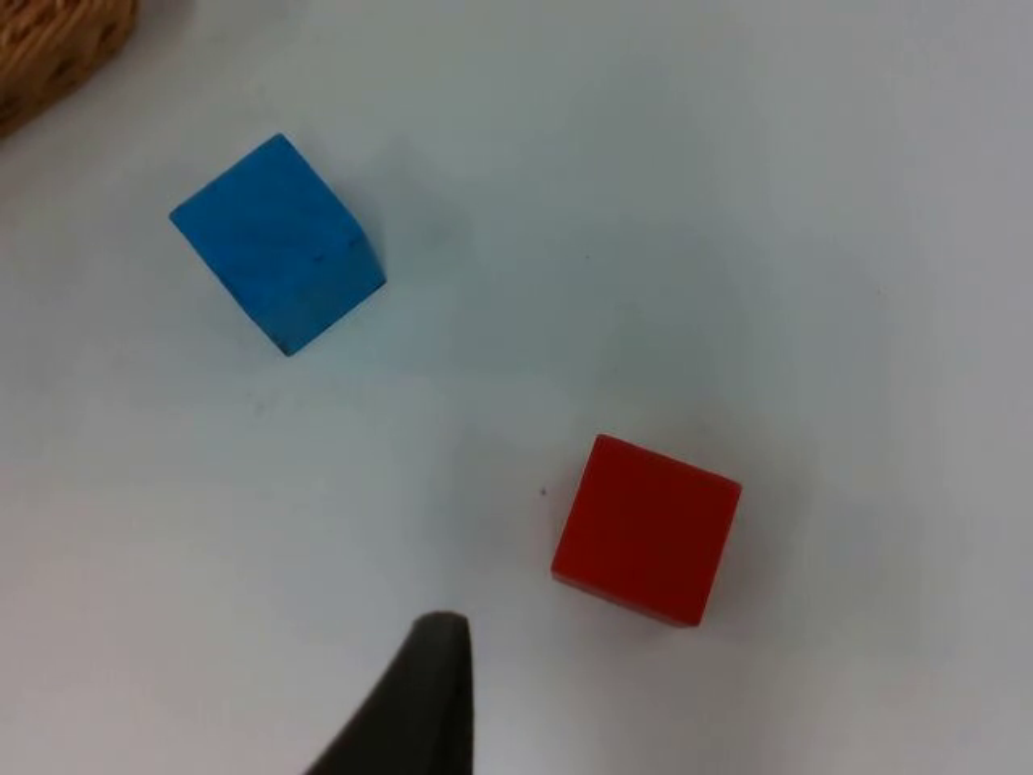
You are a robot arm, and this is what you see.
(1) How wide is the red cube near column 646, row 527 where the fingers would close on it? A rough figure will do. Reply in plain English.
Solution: Just about 5cm.
